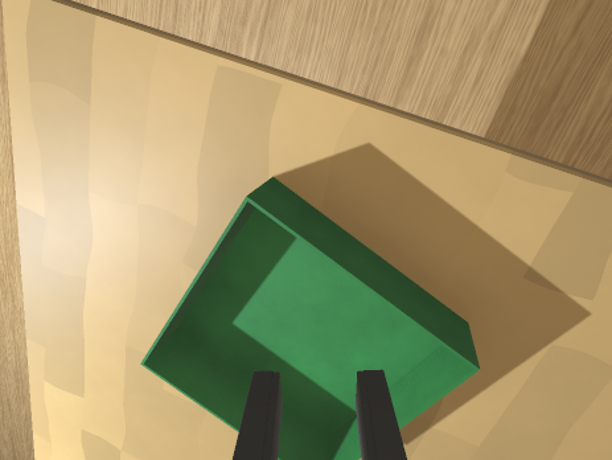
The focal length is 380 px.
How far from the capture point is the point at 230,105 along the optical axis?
10.00 inches

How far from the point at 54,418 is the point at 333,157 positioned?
45.0 centimetres

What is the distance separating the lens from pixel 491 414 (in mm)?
294

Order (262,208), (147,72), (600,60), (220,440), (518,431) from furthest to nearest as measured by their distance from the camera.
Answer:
(600,60), (220,440), (518,431), (147,72), (262,208)

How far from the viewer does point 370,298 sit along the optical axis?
0.912ft

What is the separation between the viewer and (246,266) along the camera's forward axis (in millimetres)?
294

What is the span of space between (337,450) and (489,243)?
0.211m

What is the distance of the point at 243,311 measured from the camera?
12.26 inches

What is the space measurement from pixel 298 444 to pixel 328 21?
2.633ft

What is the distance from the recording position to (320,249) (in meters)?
0.224

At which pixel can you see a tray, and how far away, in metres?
[307,331], 0.303 metres

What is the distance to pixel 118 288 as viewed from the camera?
34.0cm

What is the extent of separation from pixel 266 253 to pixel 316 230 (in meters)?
0.061

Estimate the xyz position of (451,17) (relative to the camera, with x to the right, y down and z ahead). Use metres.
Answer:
(0.292, -0.425, 0.757)

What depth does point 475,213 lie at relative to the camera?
24.0 cm

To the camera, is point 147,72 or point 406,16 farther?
point 406,16

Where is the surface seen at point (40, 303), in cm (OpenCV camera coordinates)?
(-25.8, 7.2, 37.2)
